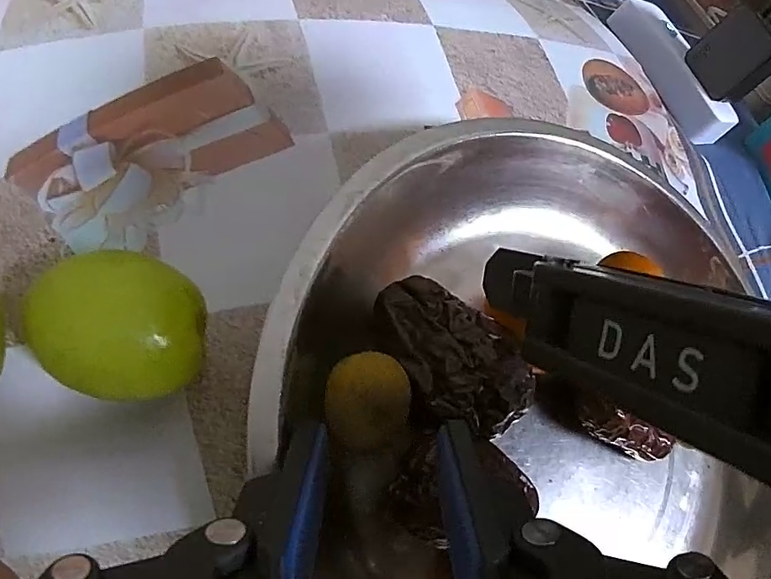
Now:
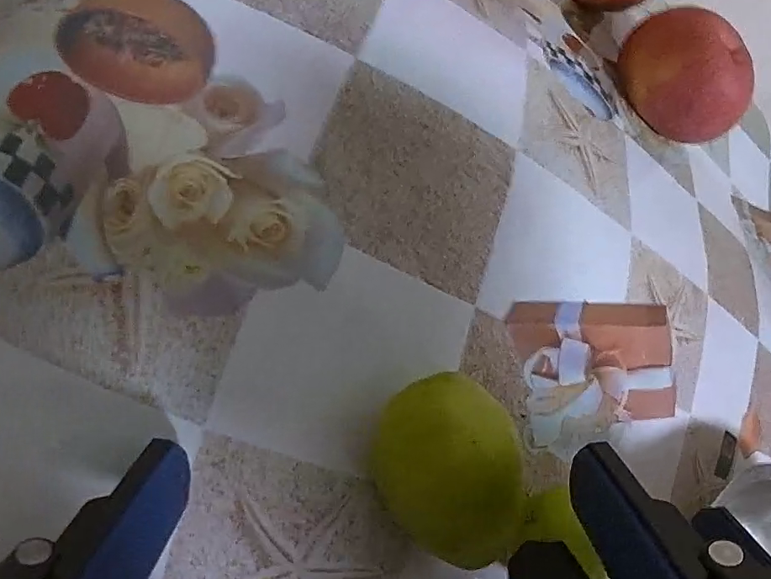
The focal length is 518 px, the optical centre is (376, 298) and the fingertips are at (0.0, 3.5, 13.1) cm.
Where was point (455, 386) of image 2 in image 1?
out of view
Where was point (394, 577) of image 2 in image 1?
out of view
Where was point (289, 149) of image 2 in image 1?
out of view
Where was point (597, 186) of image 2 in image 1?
[93, 21]
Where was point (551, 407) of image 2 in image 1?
[84, 216]
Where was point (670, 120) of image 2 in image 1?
out of view
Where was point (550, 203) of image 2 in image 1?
[34, 66]
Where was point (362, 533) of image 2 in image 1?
out of view
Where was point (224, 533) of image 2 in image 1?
out of view
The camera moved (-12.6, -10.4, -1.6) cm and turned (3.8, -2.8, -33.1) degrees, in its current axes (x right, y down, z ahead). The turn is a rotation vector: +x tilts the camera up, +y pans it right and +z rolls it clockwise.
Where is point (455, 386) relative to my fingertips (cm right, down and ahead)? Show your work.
In image 1: out of view, so can't triangulate
Estimated depth ~ 12.6 cm
Right of the camera = (x - centre x) * depth / focal length = (455 - 376) * 12.6 / 518 = 1.9 cm
Down from the camera = (y - centre y) * depth / focal length = (386 - 298) * 12.6 / 518 = 2.1 cm
From the fingertips = (right, down, depth) - fingertips = (1.9, 2.1, 12.6) - (0.0, 3.5, 13.1) = (1.9, -1.4, -0.5) cm
Would the fingertips close on that exact spot? maybe
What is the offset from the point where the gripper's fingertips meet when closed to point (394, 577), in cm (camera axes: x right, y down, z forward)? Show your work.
In image 1: out of view, so can't triangulate
Estimated depth ~ 13.8 cm
Right of the camera ~ 0.5 cm
Down from the camera ~ 8.3 cm
From the fingertips = (right, down, depth) - fingertips = (0.5, 8.3, 13.8) - (0.0, 3.5, 13.1) = (0.5, 4.8, 0.7) cm
Would the fingertips close on that exact spot? no
